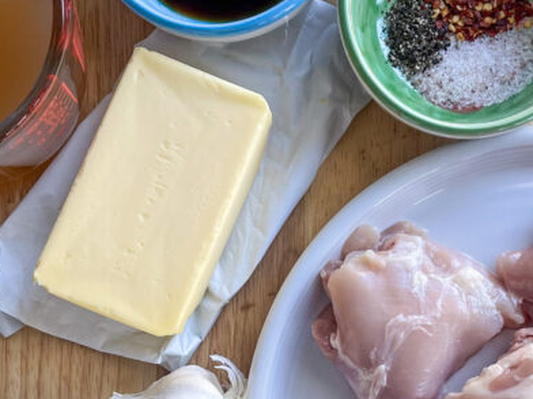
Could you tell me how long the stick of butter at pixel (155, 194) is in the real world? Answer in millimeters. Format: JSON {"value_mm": 106}
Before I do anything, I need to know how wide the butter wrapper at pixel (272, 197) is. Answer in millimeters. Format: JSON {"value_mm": 94}
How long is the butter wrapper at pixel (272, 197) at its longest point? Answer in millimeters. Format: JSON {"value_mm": 186}
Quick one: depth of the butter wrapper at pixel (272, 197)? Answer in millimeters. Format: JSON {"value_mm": 566}
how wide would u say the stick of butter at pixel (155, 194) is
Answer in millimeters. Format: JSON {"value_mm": 65}
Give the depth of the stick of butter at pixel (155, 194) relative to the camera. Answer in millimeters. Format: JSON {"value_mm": 544}
